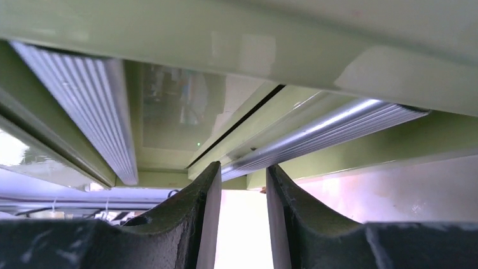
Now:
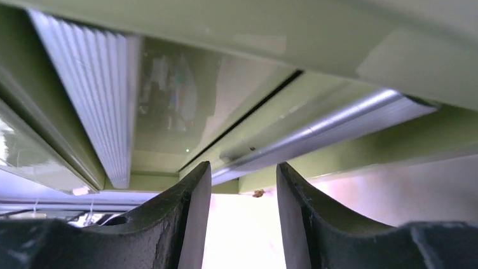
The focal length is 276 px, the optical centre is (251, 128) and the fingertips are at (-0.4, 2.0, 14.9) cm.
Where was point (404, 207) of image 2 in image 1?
[408, 202]
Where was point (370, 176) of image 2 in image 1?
[375, 174]
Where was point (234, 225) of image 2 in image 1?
[243, 222]
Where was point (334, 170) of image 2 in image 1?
[339, 168]
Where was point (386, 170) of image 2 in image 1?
[391, 168]
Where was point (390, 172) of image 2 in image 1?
[395, 170]
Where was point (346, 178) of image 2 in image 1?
[351, 176]
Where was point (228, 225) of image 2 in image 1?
[237, 223]
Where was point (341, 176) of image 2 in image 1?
[346, 174]
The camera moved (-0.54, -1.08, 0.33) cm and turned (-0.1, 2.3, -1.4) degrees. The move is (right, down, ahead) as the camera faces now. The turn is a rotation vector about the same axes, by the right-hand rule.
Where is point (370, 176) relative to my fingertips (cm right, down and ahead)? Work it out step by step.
Same point in image 1: (375, 174)
Lens distortion: small
With the camera's turn undone = (375, 174) rotated by (0.1, -2.3, 1.4) degrees = (361, 176)
Parallax in x = 361 - 370 = -9 px, too small to triangulate
Depth ~ 15.3 cm
Right of the camera = (x - centre x) * depth / focal length = (370 - 251) * 15.3 / 276 = 6.6 cm
Down from the camera = (y - centre y) * depth / focal length = (176 - 128) * 15.3 / 276 = 2.7 cm
From the fingertips = (right, down, depth) - fingertips = (6.6, 2.7, 15.3) - (-0.4, 2.0, 14.9) = (7.0, 0.7, 0.4) cm
Between the fingers? no
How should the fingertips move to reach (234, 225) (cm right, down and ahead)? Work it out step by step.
Same point in image 1: (243, 222)
Lens distortion: small
With the camera's turn undone = (243, 222) rotated by (0.1, -2.3, 1.4) degrees = (230, 221)
Parallax in x = 230 - 234 = -4 px, too small to triangulate
Depth ~ 33.3 cm
Right of the camera = (x - centre x) * depth / focal length = (234 - 251) * 33.3 / 276 = -2.1 cm
Down from the camera = (y - centre y) * depth / focal length = (225 - 128) * 33.3 / 276 = 11.7 cm
From the fingertips = (right, down, depth) - fingertips = (-2.1, 11.7, 33.3) - (-0.4, 2.0, 14.9) = (-1.7, 9.7, 18.4) cm
Between the fingers? no
